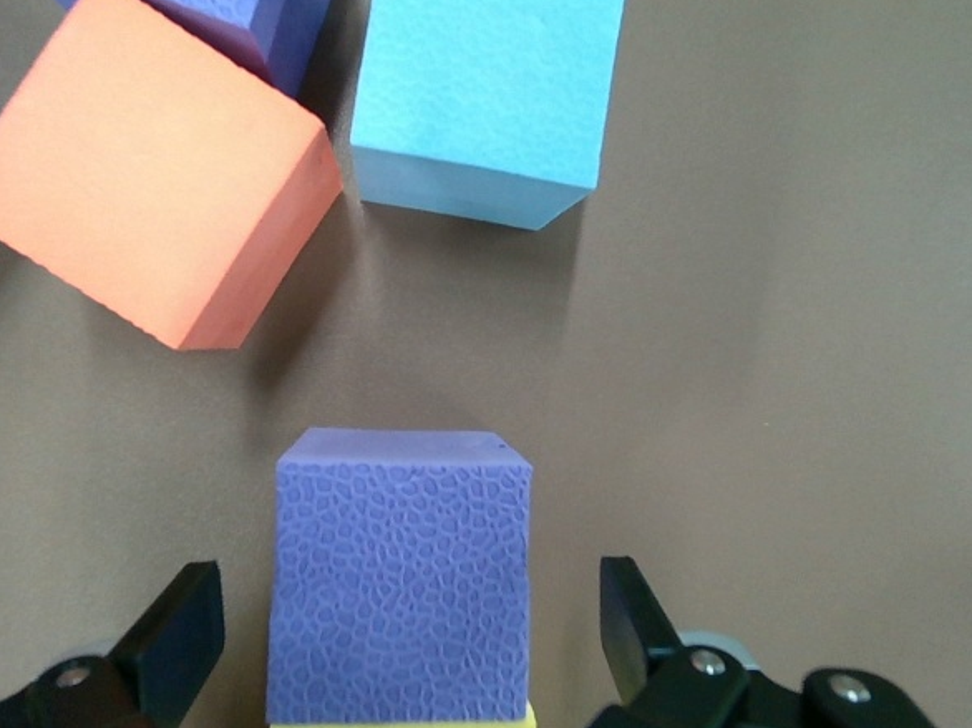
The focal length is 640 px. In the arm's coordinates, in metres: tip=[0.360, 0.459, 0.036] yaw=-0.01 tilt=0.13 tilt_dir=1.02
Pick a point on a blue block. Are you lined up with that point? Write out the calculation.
Blue block: at (400, 624)
Where the gripper would land: (411, 569)
Gap right in the picture ~ -0.003 m
Gap up in the picture ~ -0.005 m
Picture right, in the arm's axes = (cos(yaw), sin(yaw)) = (cos(-0.01), sin(-0.01)) = (1.000, -0.010)
Picture up, in the arm's axes = (-sin(yaw), cos(yaw)) = (0.010, 1.000)
Move = gap right * picture right + gap up * picture up = -0.003 * (1.000, -0.010) + (-0.005) * (0.010, 1.000) = (-0.003, -0.005) m
New position = tip + move = (0.360, 0.459) + (-0.003, -0.005) = (0.357, 0.454) m
Length of the move = sqrt((-0.003)**2 + (-0.005)**2) = 0.006 m
Lined up (within 0.02 m)? 0.006 < 0.02, so yes
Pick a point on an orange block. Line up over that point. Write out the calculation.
Orange block: at (145, 168)
Where the gripper would land: (411, 569)
Gap right in the picture ~ -0.058 m
Gap up in the picture ~ 0.097 m
Picture right, in the arm's axes = (cos(yaw), sin(yaw)) = (cos(-0.01), sin(-0.01)) = (1.000, -0.010)
Picture up, in the arm's axes = (-sin(yaw), cos(yaw)) = (0.010, 1.000)
Move = gap right * picture right + gap up * picture up = -0.058 * (1.000, -0.010) + 0.097 * (0.010, 1.000) = (-0.057, 0.098) m
New position = tip + move = (0.360, 0.459) + (-0.057, 0.098) = (0.303, 0.557) m
Length of the move = sqrt((-0.057)**2 + 0.098**2) = 0.113 m
Lined up to begin with (within 0.02 m)? 0.113 >= 0.02, so no
